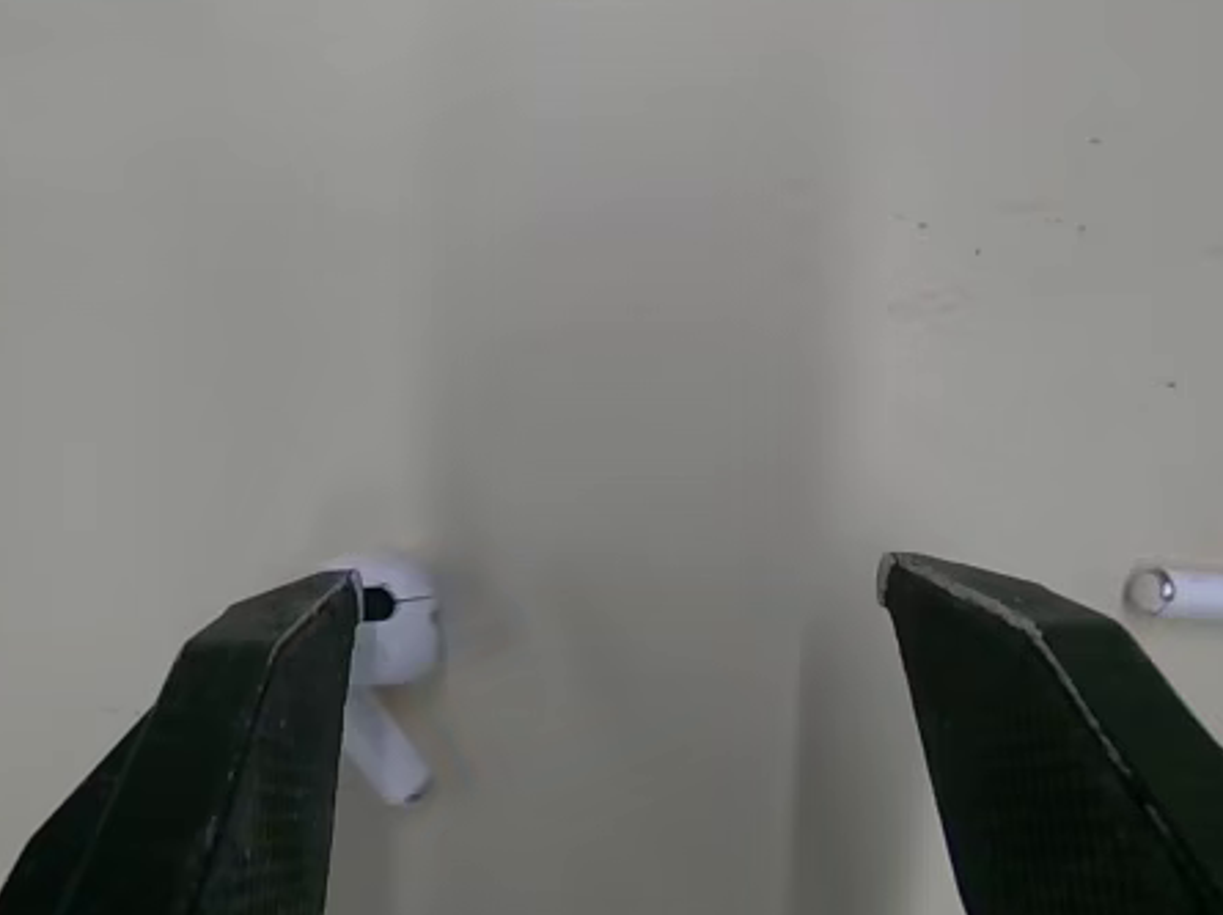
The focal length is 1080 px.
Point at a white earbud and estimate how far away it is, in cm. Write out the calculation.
Position in the image: (399, 649)
Opposite edges: (380, 556), (402, 802)
Size in pixels = sqrt((402 - 380)^2 + (802 - 556)^2) = 247 px
Physical size: about 2.7 cm
Depth = focal length * physical size / size in pixels = 1080 * 2.7 / 247 = 11.8 cm
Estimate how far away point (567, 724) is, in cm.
12.3
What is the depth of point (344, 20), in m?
0.115
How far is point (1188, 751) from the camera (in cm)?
6.6
